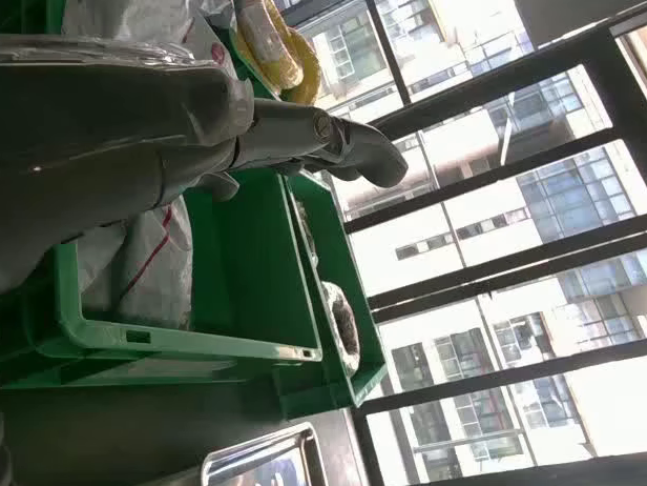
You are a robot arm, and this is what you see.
The distance between the lens and pixel 258,299 is 0.62 m.
Along the camera's viewing axis, pixel 550,311 is 3.14 m out.
The Euclidean distance from pixel 542,296 to pixel 535,330 measures 0.24 m.
The distance between the lens and pixel 542,296 is 3.18 m.
